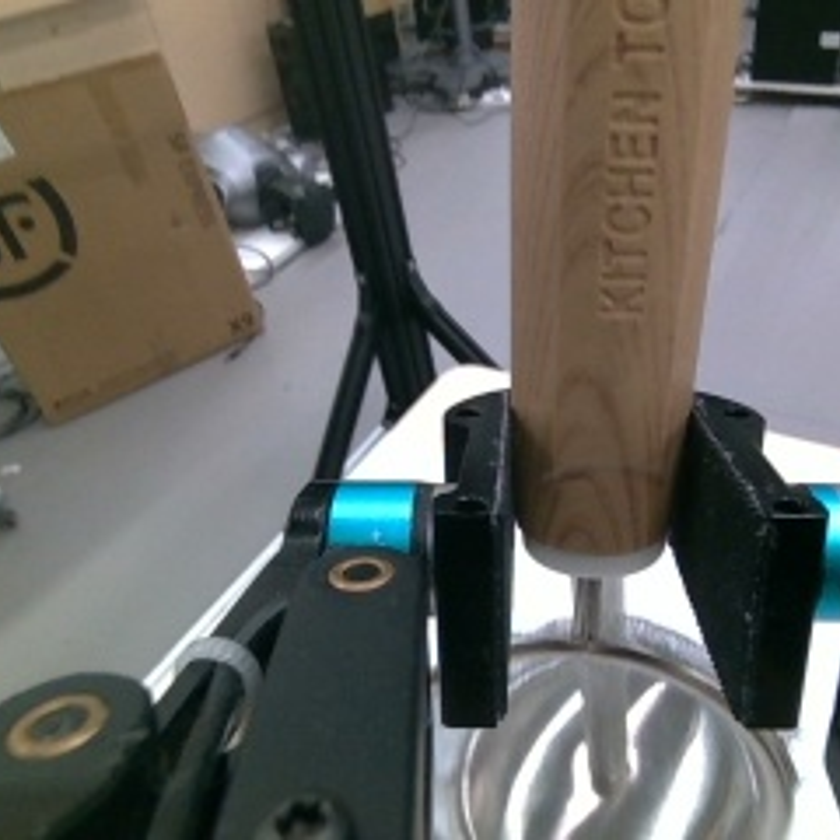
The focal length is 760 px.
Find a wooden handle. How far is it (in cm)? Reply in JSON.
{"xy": [621, 61], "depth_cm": 7.6}
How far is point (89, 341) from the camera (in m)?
1.647
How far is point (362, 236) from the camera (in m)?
1.277
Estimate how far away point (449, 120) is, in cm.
305.4
